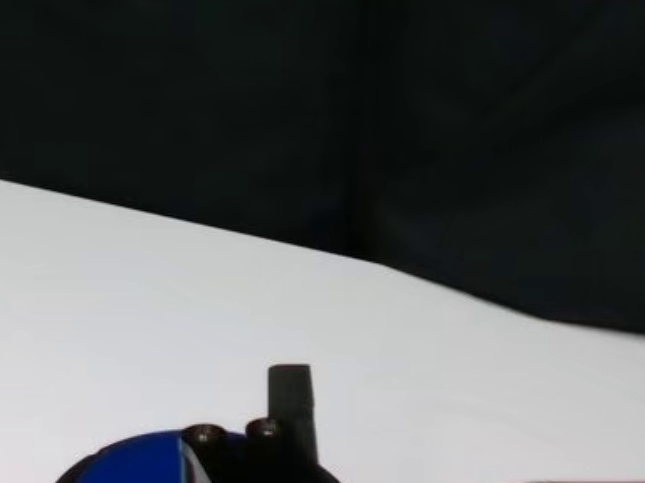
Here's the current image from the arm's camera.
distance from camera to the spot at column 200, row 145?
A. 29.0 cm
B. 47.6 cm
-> B
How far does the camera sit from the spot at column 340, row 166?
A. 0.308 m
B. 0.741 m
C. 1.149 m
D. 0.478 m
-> D
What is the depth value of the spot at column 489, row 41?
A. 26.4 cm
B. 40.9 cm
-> B
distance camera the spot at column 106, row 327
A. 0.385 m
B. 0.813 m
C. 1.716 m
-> A
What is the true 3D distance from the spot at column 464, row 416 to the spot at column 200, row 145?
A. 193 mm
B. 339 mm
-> A
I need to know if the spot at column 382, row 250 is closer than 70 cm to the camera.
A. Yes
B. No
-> A
